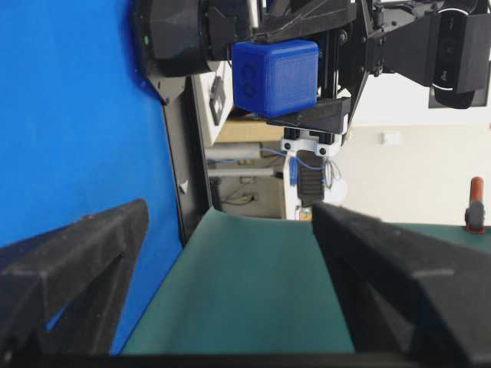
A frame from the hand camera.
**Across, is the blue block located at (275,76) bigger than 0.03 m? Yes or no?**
Yes

